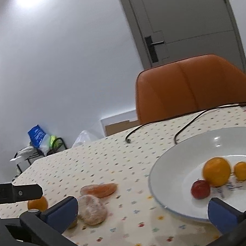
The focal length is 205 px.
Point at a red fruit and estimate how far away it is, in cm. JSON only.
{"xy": [200, 189], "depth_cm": 23.9}
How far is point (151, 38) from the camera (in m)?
1.512
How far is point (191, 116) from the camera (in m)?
0.553
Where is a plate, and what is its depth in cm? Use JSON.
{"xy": [191, 150], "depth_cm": 32.6}
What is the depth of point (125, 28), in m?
1.503
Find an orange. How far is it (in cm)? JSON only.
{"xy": [216, 171], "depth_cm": 24.3}
